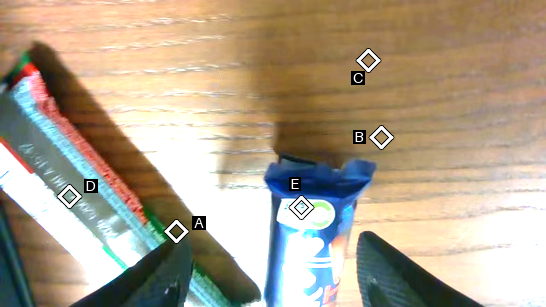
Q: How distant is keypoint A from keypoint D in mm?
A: 43 mm
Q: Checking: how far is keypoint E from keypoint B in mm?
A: 42 mm
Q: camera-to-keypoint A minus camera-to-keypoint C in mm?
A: 22 mm
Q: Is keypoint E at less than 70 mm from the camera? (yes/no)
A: no
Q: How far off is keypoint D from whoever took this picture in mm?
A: 98 mm
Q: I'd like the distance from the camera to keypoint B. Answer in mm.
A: 108 mm
